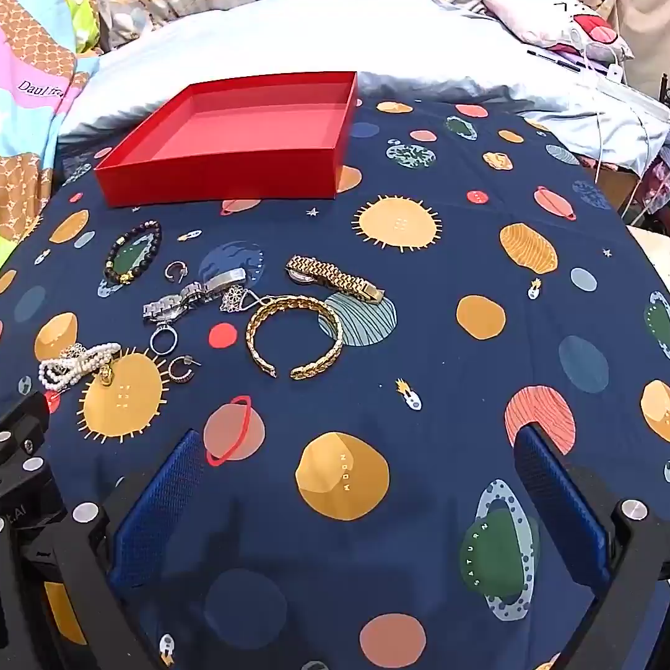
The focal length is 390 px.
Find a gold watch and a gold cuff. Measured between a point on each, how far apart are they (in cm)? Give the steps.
Gold watch: at (337, 277), depth ≈ 25.6 cm
Gold cuff: at (294, 335), depth ≈ 23.6 cm
Offset across the image ≈ 4.6 cm
Depth offset = 25.6 - 23.6 = 2.0 cm
Distance = sqrt(offset across the image^2 + depth offset^2) = sqrt(4.6^2 + 2.0^2) = 5.0 cm
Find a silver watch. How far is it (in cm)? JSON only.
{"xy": [185, 297], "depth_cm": 24.2}
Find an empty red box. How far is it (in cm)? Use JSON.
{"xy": [228, 176], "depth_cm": 30.0}
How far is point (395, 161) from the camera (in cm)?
35.9
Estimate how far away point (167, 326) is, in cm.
23.4
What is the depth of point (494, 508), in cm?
17.1
